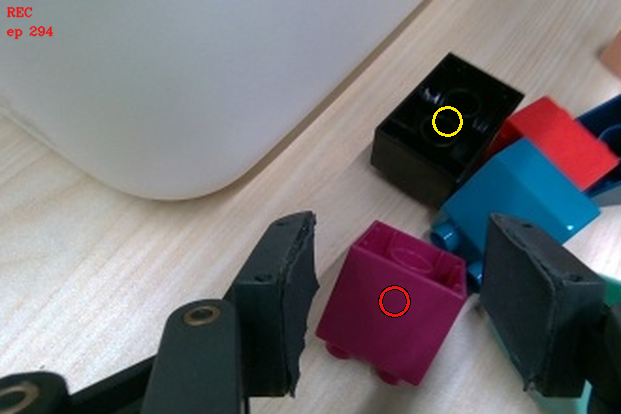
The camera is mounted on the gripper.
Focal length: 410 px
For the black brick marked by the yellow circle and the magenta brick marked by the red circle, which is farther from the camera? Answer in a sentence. I think the black brick.
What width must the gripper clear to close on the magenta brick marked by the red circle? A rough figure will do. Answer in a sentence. I'd estimate 3 cm.
